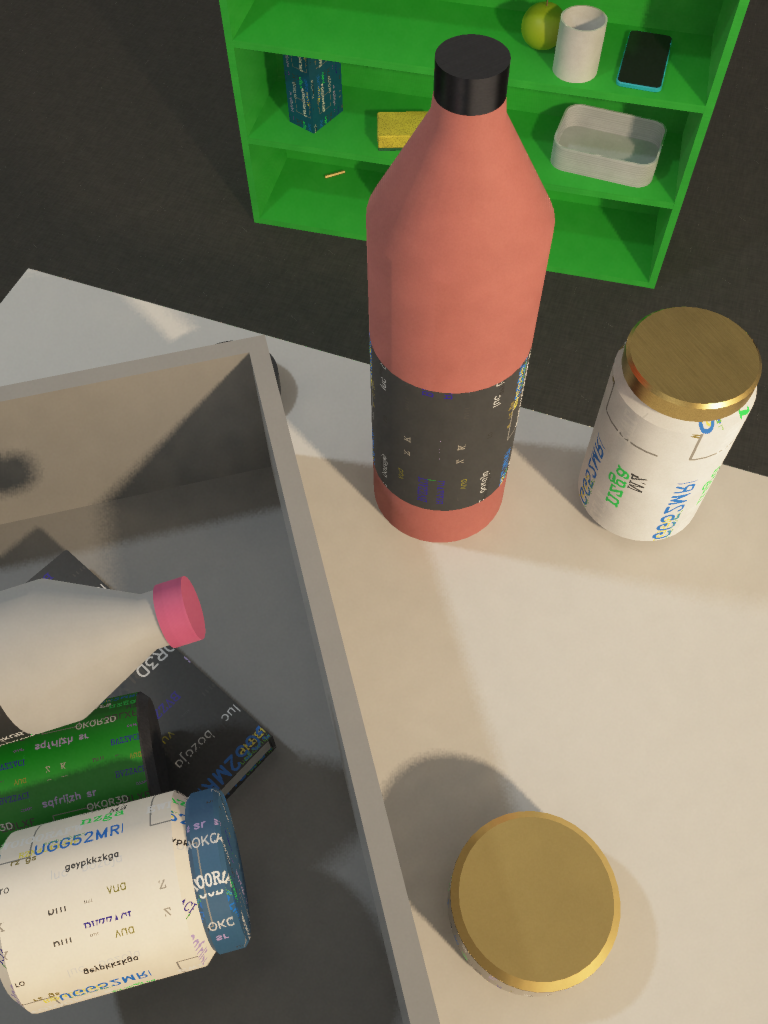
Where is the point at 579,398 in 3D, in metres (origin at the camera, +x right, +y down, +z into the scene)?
(0.361, -0.209, 1.718)

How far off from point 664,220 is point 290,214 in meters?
0.759

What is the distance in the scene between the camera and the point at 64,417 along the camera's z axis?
1.788 ft

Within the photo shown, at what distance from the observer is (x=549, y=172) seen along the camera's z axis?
1.730 m

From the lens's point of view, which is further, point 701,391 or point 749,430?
point 749,430

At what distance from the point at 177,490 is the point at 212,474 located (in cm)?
2.6

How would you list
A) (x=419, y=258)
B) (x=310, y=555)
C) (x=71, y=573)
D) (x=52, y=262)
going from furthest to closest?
1. (x=52, y=262)
2. (x=71, y=573)
3. (x=310, y=555)
4. (x=419, y=258)

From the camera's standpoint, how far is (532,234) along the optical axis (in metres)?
0.413

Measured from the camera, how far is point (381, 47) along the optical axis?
1607 millimetres

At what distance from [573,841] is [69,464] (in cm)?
37.0

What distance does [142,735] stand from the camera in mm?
452

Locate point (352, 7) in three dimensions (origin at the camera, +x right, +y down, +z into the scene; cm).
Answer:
(-5.7, -90.6, 167.1)

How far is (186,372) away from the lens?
1.769 feet

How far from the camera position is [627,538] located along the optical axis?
0.603 meters

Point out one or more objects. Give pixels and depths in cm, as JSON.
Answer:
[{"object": "jar", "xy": [667, 421], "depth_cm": 50.4}]

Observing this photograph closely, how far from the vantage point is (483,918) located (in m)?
0.458

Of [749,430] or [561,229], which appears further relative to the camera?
[561,229]

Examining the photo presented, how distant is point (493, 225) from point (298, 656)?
0.285 meters
